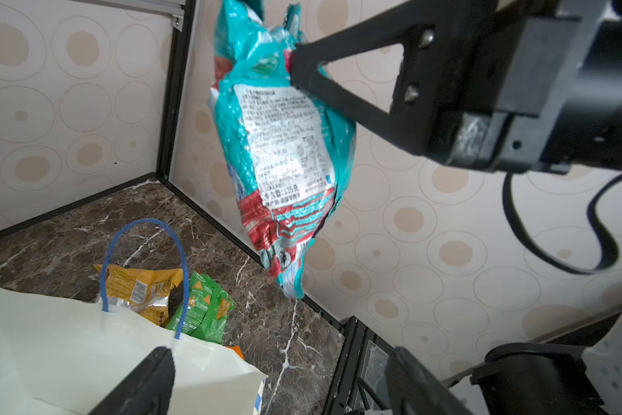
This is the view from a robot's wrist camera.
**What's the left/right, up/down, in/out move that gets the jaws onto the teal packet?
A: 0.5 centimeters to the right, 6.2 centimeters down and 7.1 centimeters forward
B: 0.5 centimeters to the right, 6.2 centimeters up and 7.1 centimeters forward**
B

